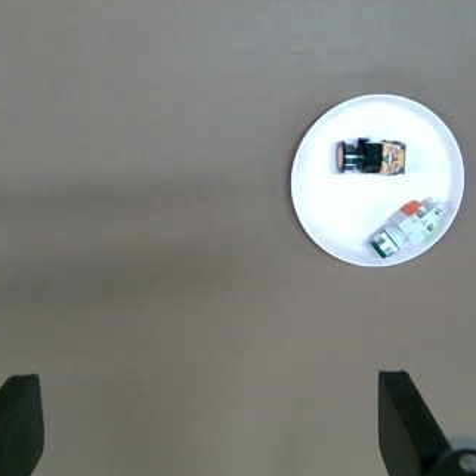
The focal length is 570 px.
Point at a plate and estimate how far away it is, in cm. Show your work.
Position in the image: (340, 209)
Edge pixels: (291, 181), (463, 181)
Size in pixels = 463 - 291 = 172 px
Physical size: about 18.5 cm
Distance = focal length * physical size / size in pixels = 570 * 18.5 / 172 = 61.3 cm
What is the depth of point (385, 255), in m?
0.605
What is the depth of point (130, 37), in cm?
59.8
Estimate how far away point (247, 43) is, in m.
0.602
